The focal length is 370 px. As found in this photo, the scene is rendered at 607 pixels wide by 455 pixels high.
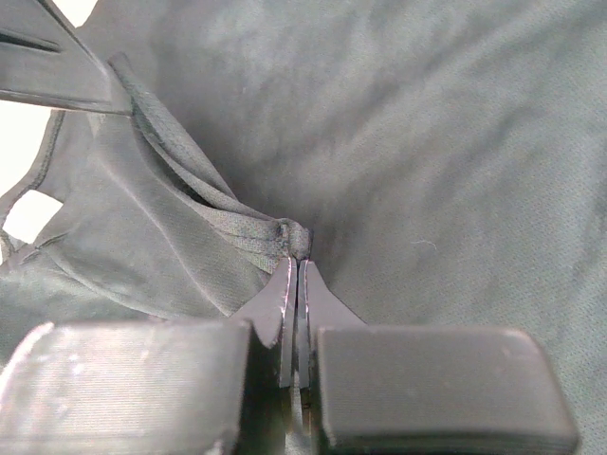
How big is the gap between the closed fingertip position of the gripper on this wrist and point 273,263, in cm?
1.5

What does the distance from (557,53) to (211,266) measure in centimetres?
18.0

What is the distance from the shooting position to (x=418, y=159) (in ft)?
0.56

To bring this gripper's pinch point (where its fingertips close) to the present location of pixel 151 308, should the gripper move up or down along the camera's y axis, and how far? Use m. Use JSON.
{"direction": "down", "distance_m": 0.027}

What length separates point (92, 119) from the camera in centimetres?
23.1

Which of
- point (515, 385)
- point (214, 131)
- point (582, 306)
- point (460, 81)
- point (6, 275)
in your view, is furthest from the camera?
point (6, 275)

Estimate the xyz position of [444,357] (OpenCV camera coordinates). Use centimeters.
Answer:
(1.2, 1.2, 3.3)

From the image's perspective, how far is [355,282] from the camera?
0.18 m

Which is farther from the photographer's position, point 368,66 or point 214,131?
point 214,131

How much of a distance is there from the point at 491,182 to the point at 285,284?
106 mm

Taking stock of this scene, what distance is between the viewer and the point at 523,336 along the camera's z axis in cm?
3.5

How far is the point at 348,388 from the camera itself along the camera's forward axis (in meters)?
0.04

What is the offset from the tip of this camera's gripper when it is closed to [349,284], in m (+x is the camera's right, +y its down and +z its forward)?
(0.024, 0.010, 0.027)

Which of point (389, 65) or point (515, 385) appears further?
point (389, 65)

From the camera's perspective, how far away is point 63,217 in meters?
0.23

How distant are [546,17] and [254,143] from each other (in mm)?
146

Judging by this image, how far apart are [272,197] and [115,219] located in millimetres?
98

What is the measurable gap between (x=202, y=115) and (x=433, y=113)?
0.12m

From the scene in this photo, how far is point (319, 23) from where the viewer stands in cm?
19.4

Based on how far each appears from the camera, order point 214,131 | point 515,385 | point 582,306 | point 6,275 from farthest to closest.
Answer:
1. point 6,275
2. point 214,131
3. point 582,306
4. point 515,385

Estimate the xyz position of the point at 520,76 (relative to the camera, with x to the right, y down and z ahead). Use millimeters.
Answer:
(95, -66, 162)

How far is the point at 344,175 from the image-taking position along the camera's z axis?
182 mm

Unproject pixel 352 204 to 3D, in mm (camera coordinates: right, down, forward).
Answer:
(23, -11, 180)

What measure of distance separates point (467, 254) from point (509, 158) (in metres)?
0.04

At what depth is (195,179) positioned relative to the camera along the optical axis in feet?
0.56

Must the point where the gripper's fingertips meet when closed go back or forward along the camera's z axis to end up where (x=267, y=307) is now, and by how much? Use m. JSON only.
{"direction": "back", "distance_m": 0.054}

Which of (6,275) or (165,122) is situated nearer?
(165,122)
